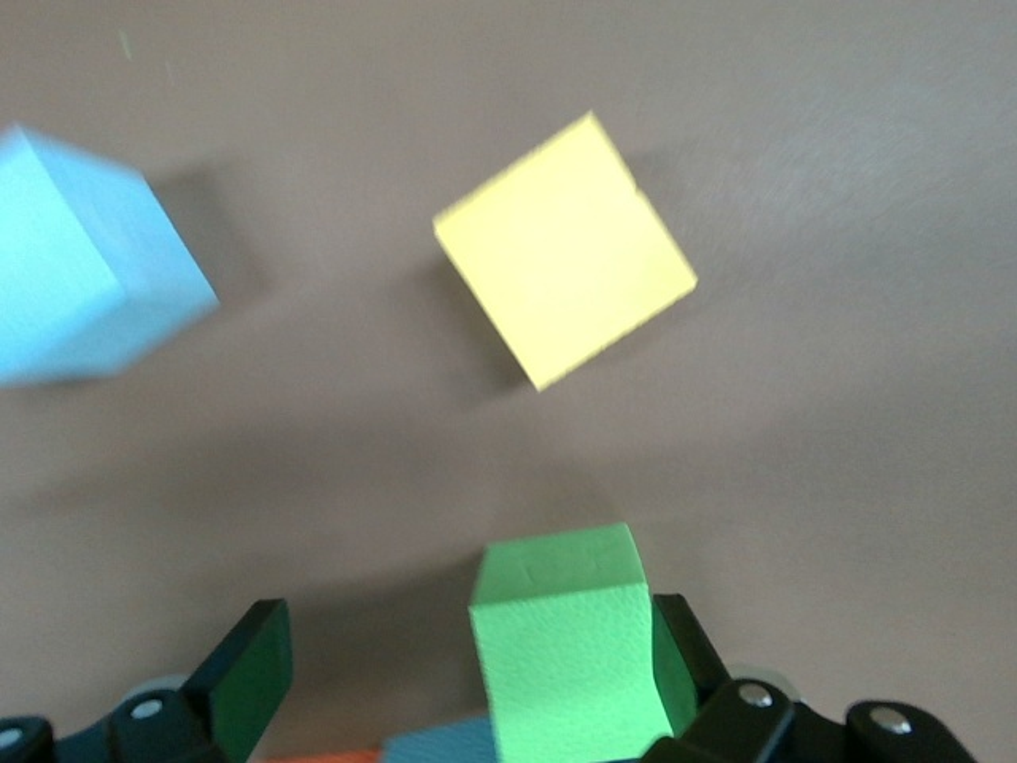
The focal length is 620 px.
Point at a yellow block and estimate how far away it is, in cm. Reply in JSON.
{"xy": [563, 250], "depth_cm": 19.4}
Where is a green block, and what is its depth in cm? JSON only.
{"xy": [560, 611], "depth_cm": 20.0}
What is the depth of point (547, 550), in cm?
24.3
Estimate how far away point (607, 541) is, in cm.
24.2
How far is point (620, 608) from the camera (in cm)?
20.0
